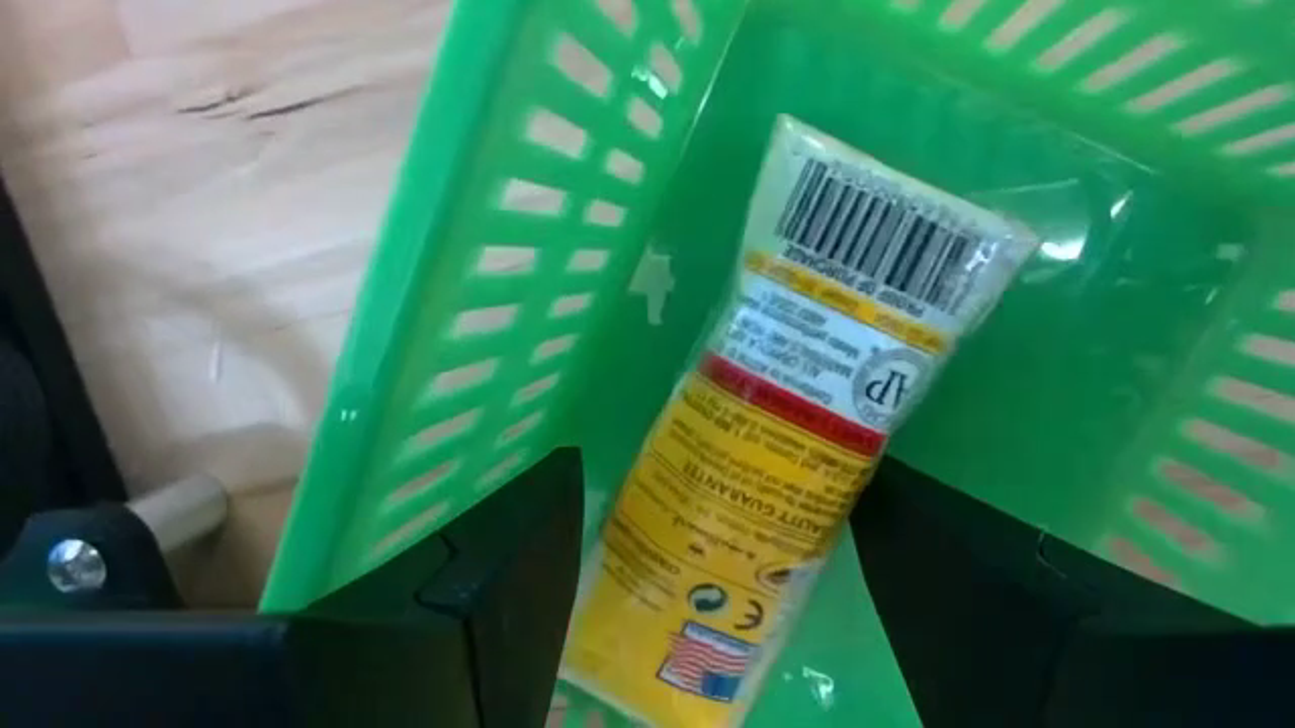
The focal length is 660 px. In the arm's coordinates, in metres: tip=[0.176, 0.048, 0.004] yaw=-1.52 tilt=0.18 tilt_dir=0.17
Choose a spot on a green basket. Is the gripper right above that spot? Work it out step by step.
Green basket: pixel (506, 304)
Spot straight below the gripper: (712, 483)
Offset right in the image ≈ -0.026 m
Offset up in the image ≈ 0.031 m
Image right, in the arm's axes = (cos(yaw), sin(yaw)) = (cos(-1.52), sin(-1.52)) = (0.051, -0.999)
Image up, in the arm's axes = (-sin(yaw), cos(yaw)) = (0.999, 0.051)
Move = offset right × image right + offset up × image up = -0.026 × (0.051, -0.999) + 0.031 × (0.999, 0.051) = (0.030, 0.028) m
Goal = tip + move = (0.176, 0.048) + (0.030, 0.028) = (0.206, 0.076) m
Length of the move = √(0.030² + 0.028²) = 0.041 m
Lined up (within 0.02 m)? 0.041 ≥ 0.02, so no
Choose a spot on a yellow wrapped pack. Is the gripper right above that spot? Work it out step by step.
Yellow wrapped pack: pixel (812, 385)
Spot straight below the gripper: (712, 483)
Offset right in the image ≈ 0.011 m
Offset up in the image ≈ 0.021 m
Image right, in the arm's axes = (cos(yaw), sin(yaw)) = (cos(-1.52), sin(-1.52)) = (0.051, -0.999)
Image up, in the arm's axes = (-sin(yaw), cos(yaw)) = (0.999, 0.051)
Move = offset right × image right + offset up × image up = 0.011 × (0.051, -0.999) + 0.021 × (0.999, 0.051) = (0.022, -0.010) m
Goal = tip + move = (0.176, 0.048) + (0.022, -0.010) = (0.198, 0.038) m
Length of the move = √(0.022² + (-0.010)²) = 0.024 m
Lined up (within 0.02 m)? 0.024 ≥ 0.02, so no
